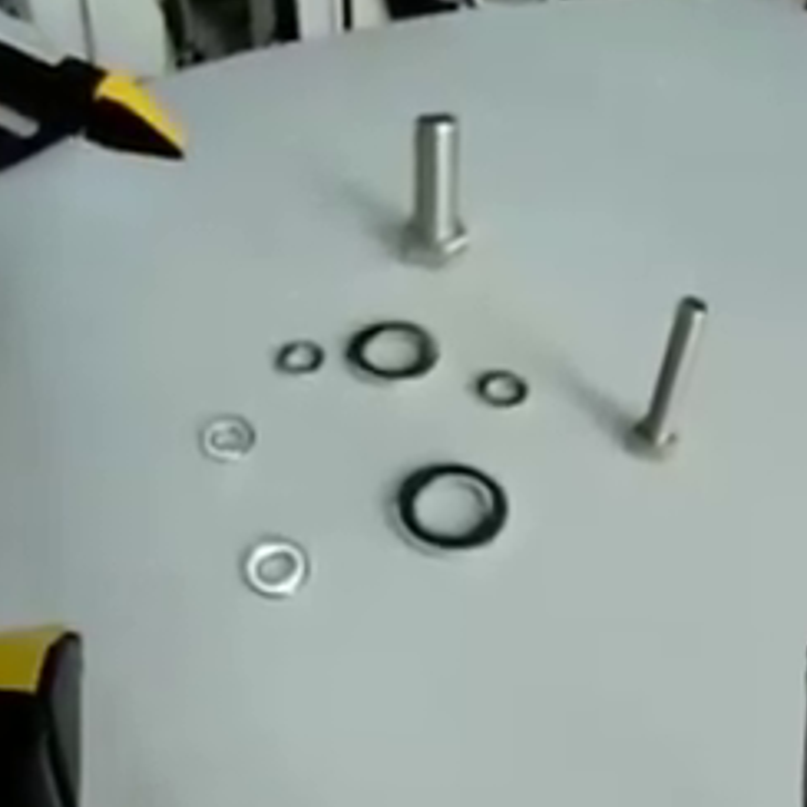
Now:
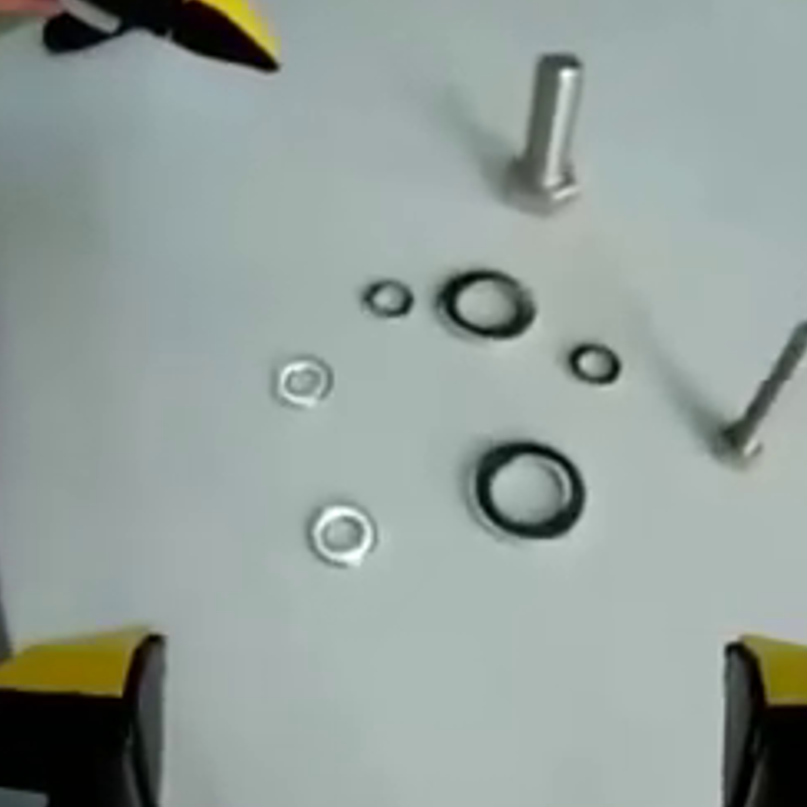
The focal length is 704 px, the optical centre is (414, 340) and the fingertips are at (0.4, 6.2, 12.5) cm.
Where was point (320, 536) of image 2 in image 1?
[254, 572]
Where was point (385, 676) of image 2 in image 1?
[328, 692]
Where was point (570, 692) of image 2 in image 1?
[516, 687]
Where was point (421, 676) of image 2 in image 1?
[364, 688]
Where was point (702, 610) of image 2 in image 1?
[636, 597]
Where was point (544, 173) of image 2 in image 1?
[435, 227]
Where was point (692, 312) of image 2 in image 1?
[590, 330]
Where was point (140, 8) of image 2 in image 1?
[55, 112]
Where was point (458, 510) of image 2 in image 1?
[384, 533]
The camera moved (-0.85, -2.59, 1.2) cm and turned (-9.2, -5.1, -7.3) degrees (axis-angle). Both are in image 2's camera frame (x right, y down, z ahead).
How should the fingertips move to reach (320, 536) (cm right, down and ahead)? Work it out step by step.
In image 1: (254, 572)
Lens distortion: small
Corrected for the turn = (254, 572) rotated by (9.2, 5.1, 7.3) degrees = (304, 433)
Shift in y = 433 − 536 = -103 px
Pixels from centre = 433 − 340 = 93 px
Depth = (focal length × move down − pixels from centre × move ahead) / shift = (704 × (-2.59) − 93 × 1.2) / (-103) = (-1823.36 − 111.6) / (-103) = -1934.96 / (-103) = 18.8 cm
Right of the camera ≈ -2.6 cm
Down from the camera ≈ 5.4 cm
Offset = (right, down, depth) − fingertips = (-2.6, 5.4, 18.8) − (0.4, 6.2, 12.5) = (-3.0, -0.8, 6.3) cm
Would closing now pinch that exact spot? no
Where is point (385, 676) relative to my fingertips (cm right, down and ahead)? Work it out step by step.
In image 1: (328, 692)
Lens distortion: noticeable, but triangulation still works here
Corrected for the turn = (328, 692) rotated by (9.2, 5.1, 7.3) degrees = (360, 549)
Shift in y = 549 − 676 = -127 px
Pixels from centre = 549 − 340 = 209 px
Depth = (focal length × move down − pixels from centre × move ahead) / shift = (704 × (-2.59) − 209 × 1.2) / (-127) = (-1823.36 − 250.8) / (-127) = -2074.16 / (-127) = 16.3 cm
Right of the camera ≈ -0.7 cm
Down from the camera ≈ 8.5 cm
Offset = (right, down, depth) − fingertips = (-0.7, 8.5, 16.3) − (0.4, 6.2, 12.5) = (-1.1, 2.3, 3.8) cm
Would closing now pinch that exact spot? no
